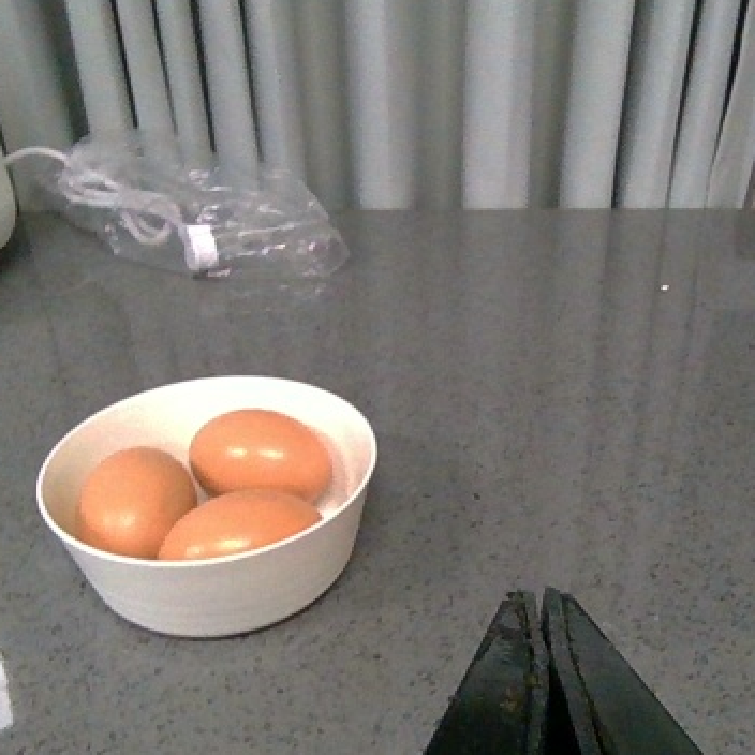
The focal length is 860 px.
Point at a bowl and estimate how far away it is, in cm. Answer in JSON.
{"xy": [241, 593], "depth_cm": 27.9}
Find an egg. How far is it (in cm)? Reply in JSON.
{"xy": [140, 490], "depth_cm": 30.4}
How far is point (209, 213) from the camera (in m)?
0.58
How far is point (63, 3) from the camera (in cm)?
64.7
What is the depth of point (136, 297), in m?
0.56
